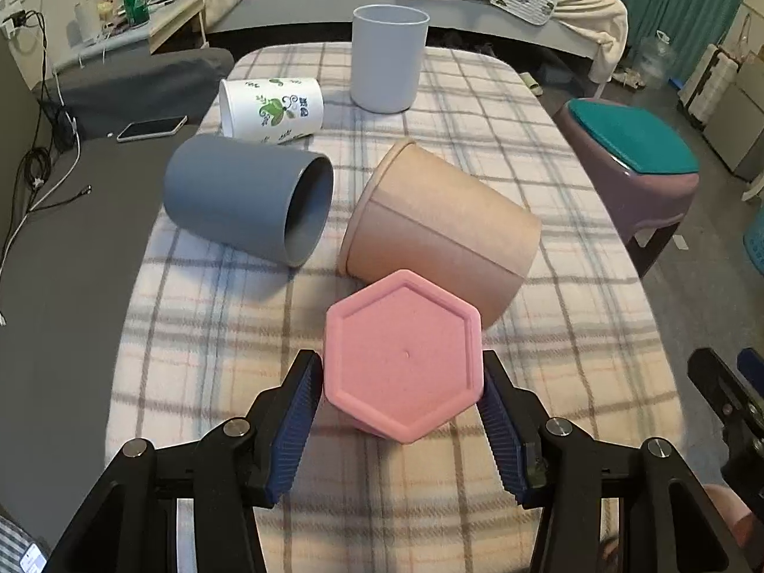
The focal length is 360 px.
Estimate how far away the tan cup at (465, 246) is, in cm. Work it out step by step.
Physical span ~ 8.7 cm
Edges: (359, 199), (527, 273)
Apparent span = sqrt((527 - 359)**2 + (273 - 199)**2) = 184 px
Depth = focal length * physical span / apparent span = 360 * 8.7 / 184 = 17.0 cm
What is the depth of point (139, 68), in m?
0.53
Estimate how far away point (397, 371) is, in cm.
10.1
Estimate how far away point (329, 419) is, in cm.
17.9
